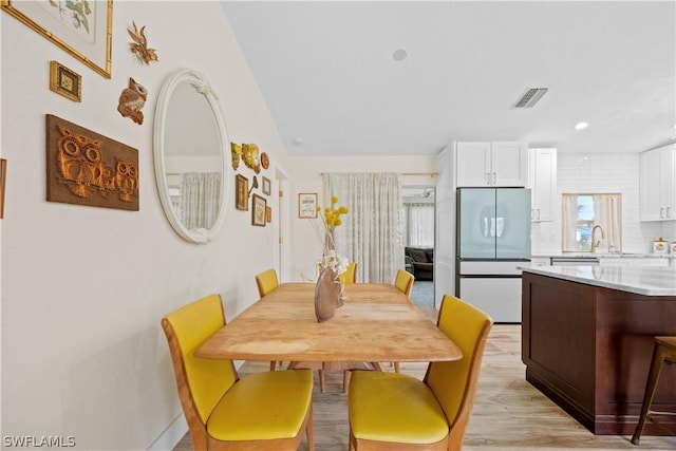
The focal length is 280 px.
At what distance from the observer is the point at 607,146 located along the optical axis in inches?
165

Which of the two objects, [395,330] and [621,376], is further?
[621,376]

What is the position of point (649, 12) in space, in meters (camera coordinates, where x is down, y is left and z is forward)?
(-1.73, -2.53, 2.24)

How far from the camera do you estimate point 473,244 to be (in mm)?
3707

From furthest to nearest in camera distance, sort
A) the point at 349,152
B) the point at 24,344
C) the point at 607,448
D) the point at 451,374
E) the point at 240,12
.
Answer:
the point at 349,152 → the point at 240,12 → the point at 607,448 → the point at 451,374 → the point at 24,344

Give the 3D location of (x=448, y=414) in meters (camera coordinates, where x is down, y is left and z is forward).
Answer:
(0.75, -0.44, 1.10)

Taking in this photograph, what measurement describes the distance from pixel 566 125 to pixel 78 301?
5.00 metres

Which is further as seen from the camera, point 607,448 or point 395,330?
point 607,448

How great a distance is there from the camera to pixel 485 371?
8.05ft

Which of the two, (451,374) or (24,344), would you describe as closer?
(24,344)

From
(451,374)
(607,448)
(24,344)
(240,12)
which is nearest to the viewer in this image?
(24,344)

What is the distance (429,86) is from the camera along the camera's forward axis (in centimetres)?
306

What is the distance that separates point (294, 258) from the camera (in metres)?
4.57

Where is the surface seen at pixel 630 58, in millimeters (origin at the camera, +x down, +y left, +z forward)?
(-1593, -2787, 2635)

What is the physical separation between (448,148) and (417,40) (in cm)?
179

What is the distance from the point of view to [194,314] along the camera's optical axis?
45.8 inches

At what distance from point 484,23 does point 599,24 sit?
97cm

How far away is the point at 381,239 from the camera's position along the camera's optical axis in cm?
441

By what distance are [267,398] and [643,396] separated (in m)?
2.18

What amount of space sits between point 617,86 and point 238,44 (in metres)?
3.95

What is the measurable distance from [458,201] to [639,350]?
240 cm

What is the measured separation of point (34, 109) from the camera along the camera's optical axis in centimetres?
85

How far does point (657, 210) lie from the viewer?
4.12 m
